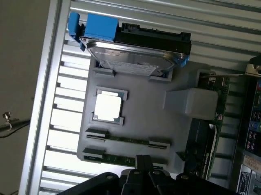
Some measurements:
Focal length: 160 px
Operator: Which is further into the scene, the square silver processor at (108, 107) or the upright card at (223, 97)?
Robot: The square silver processor is farther.
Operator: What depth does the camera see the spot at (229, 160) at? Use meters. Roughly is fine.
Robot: Estimated at 0.30 meters.
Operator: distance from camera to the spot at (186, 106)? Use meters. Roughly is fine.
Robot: About 0.16 meters from the camera.
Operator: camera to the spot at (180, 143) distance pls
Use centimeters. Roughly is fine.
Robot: The spot at (180, 143) sits about 29 centimeters away.
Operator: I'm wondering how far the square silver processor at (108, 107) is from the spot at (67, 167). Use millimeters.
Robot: Around 141 millimeters.
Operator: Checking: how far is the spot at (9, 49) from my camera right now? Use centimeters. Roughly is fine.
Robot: Around 113 centimeters.
